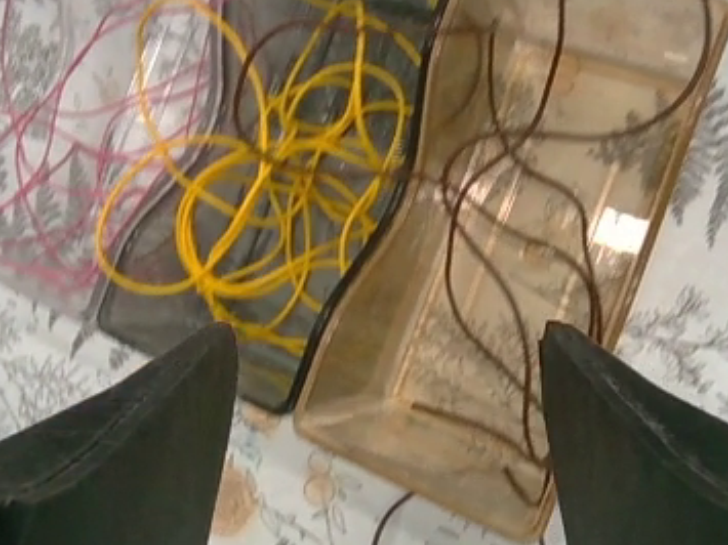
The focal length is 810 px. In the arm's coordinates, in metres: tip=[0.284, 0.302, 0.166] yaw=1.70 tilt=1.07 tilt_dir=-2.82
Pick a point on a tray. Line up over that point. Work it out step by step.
Tray: pixel (390, 367)
Where the gripper would land: (531, 357)
Offset right in the picture ≈ -0.053 m
Offset up in the picture ≈ -0.003 m
Picture right, in the arm's axes = (cos(yaw), sin(yaw)) = (cos(1.70), sin(1.70)) = (-0.129, 0.992)
Picture up, in the arm's axes = (-sin(yaw), cos(yaw)) = (-0.992, -0.129)
Move = offset right × picture right + offset up × picture up = -0.053 × (-0.129, 0.992) + (-0.003) × (-0.992, -0.129) = (0.010, -0.052) m
New position = tip + move = (0.284, 0.302) + (0.010, -0.052) = (0.294, 0.250) m
Distance to move = √(0.010² + (-0.052)²) = 0.053 m
Lined up before the move (within 0.02 m)? 0.053 ≥ 0.02, so no
